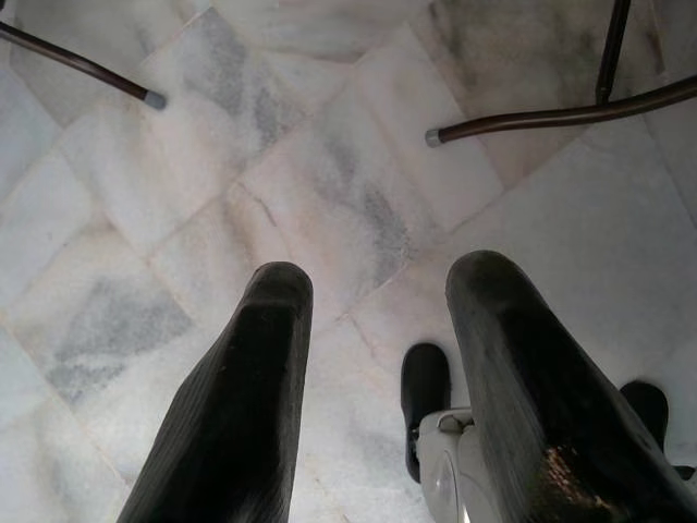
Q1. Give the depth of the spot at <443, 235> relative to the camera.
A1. 26 in.

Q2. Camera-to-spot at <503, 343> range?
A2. 3 in.

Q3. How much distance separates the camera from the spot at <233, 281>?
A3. 27 in.

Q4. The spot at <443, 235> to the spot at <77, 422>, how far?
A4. 25 in.

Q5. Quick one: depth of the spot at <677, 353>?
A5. 24 in.

